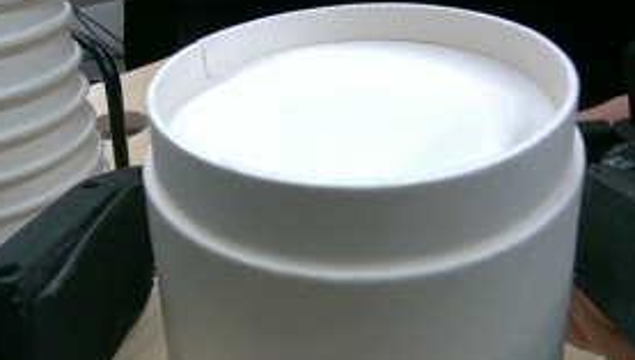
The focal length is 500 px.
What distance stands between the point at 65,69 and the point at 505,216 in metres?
0.178

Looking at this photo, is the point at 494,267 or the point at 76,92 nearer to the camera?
the point at 494,267

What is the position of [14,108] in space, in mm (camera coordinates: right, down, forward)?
(-104, -24, 170)

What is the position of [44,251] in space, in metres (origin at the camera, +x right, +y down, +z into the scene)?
(-0.036, 0.009, 0.067)

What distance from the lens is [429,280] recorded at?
54mm

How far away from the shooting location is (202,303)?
2.56 inches

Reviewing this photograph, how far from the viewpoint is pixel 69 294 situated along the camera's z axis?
0.070 meters

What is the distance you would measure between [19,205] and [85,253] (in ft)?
0.443

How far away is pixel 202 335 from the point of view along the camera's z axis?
68mm

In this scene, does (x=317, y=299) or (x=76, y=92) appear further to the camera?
(x=76, y=92)

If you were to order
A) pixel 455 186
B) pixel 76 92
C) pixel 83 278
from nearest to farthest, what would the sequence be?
pixel 455 186 < pixel 83 278 < pixel 76 92

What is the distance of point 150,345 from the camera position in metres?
0.239

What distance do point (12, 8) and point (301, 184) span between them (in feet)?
0.507

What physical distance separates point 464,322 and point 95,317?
53 mm

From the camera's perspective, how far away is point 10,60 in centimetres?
16.3

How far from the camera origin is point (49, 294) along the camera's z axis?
6.6cm

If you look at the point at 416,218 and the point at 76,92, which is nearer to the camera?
the point at 416,218

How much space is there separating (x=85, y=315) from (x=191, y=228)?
26 mm

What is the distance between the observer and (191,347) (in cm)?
7.2

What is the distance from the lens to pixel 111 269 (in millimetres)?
79

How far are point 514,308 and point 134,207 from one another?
0.202 feet

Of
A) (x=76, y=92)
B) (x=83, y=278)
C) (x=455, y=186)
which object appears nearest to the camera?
(x=455, y=186)

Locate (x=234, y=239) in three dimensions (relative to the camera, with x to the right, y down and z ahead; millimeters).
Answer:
(-9, 7, 58)
